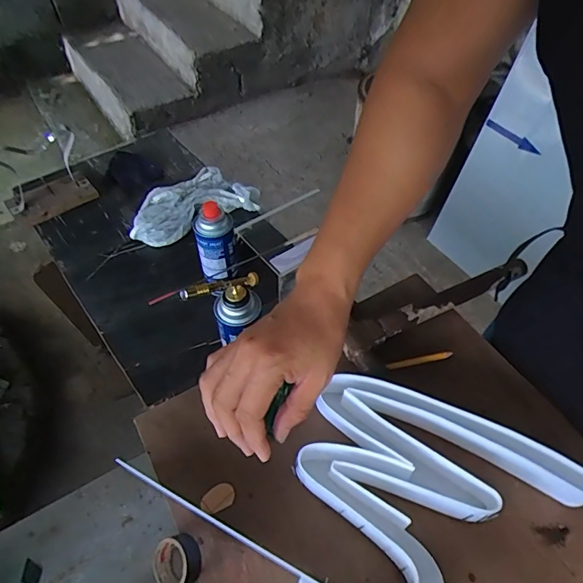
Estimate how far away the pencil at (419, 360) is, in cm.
53.8
